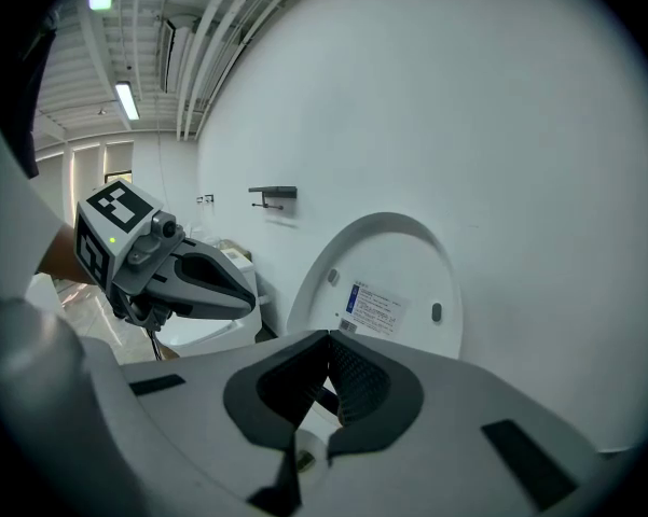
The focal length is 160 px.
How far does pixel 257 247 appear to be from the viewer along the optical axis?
3.436 feet

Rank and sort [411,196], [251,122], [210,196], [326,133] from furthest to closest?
[210,196]
[251,122]
[326,133]
[411,196]

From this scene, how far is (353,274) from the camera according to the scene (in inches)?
16.05

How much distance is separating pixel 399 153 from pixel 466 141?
0.166 metres

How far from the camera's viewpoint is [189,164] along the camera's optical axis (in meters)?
2.925

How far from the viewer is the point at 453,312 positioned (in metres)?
0.259

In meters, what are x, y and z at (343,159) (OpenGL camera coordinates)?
(0.061, 0.316, -0.468)

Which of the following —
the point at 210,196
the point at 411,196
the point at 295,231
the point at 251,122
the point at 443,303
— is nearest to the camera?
the point at 443,303

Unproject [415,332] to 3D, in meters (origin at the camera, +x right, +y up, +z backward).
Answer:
(0.201, -0.166, -0.317)

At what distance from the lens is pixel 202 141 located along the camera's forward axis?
7.631 feet

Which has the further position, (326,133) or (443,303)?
(326,133)

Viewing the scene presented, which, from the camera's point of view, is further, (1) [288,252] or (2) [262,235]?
(2) [262,235]

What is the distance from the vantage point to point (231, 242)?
136.0 centimetres

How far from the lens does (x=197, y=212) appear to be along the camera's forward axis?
3.253 meters

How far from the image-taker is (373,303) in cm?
38.1

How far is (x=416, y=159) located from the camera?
32.6 cm

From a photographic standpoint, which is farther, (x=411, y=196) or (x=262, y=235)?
(x=262, y=235)

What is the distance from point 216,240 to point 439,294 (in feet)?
5.041

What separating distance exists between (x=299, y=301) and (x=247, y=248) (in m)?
0.900

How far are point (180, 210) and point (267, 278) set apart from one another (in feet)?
13.016

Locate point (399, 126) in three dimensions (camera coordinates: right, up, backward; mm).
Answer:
(196, 344, -326)

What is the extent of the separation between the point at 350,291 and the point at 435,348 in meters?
0.237

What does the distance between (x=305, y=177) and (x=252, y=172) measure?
21.12 inches
